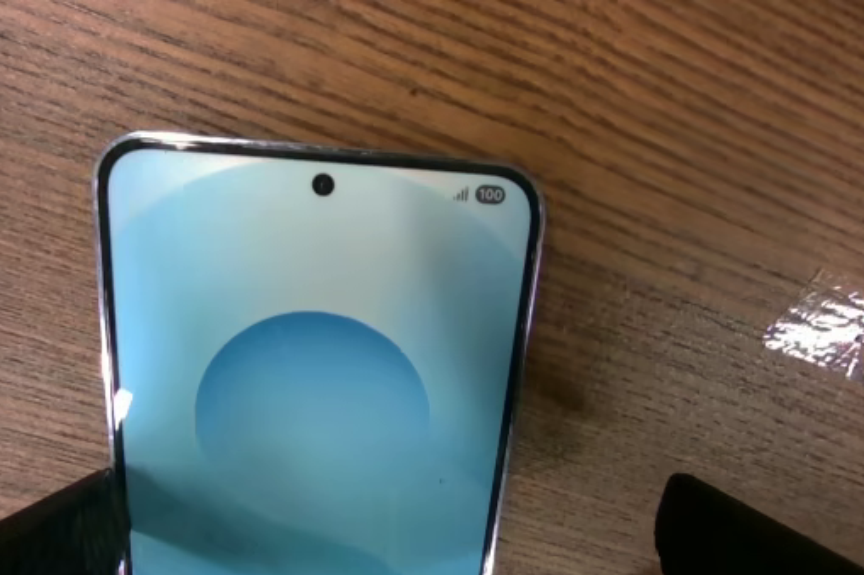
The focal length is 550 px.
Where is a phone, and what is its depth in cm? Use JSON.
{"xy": [319, 270], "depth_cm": 9.3}
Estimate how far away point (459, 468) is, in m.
0.10
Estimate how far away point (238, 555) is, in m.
0.10
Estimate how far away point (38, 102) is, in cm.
8.7
